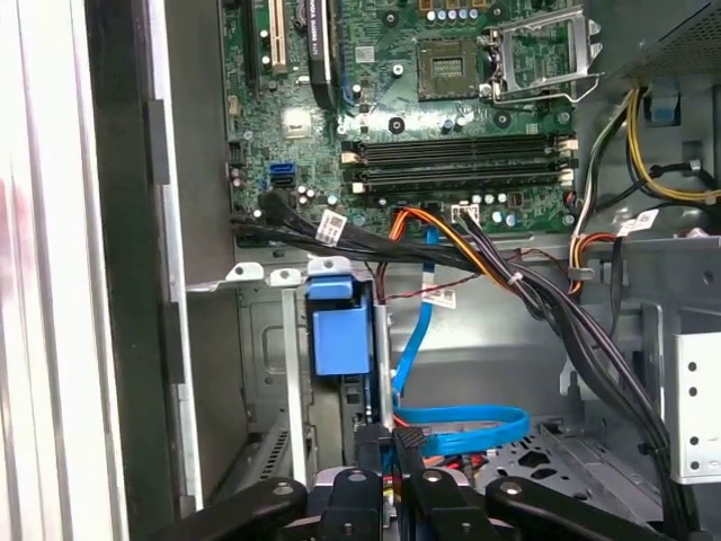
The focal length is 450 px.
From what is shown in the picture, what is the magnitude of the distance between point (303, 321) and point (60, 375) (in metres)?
0.269

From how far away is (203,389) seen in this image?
24.0 centimetres

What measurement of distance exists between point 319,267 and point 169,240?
0.058m

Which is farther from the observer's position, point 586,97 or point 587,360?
point 586,97

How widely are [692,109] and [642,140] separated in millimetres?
42

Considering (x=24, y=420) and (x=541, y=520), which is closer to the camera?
(x=541, y=520)

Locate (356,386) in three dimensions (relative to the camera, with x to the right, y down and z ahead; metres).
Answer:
(-0.001, 0.046, 0.187)

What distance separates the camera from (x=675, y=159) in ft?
1.066

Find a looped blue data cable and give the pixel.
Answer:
[473, 426]

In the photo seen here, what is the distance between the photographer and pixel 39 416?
347mm

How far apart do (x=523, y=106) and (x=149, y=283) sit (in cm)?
27.6

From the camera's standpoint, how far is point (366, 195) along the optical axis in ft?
1.040

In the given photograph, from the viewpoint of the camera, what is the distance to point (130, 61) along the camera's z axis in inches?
6.34

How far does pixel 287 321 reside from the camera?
7.24 inches

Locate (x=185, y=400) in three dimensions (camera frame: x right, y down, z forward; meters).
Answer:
(-0.067, 0.048, 0.172)

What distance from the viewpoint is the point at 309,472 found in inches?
7.45

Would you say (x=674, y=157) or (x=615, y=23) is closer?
(x=615, y=23)

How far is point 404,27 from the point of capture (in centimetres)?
31.4

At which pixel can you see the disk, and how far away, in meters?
(339,339), 0.181 meters
